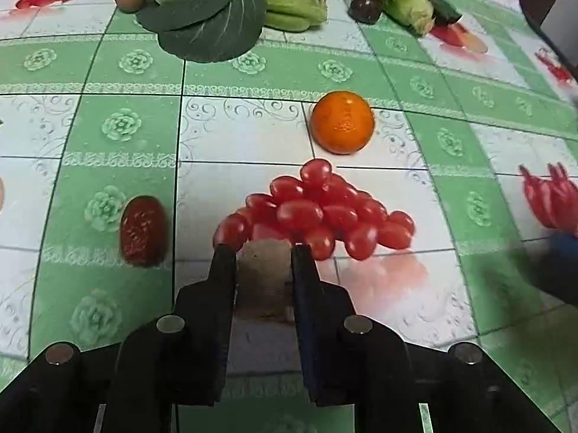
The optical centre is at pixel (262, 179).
Assuming the axes x forward, y right, z down, what is the location of the red date in centimeters relative to the camera?
(13.1, -4.5, 2.2)
Using the camera axes x forward, y right, z down, what are the x, y, z coordinates of the bok choy in centimeters?
(27.6, 12.9, -14.9)
In centimeters, what is the displacement from the camera's optical center to the dark plum? Use the axes x forward, y right, z down.
(27.6, 8.7, -13.7)
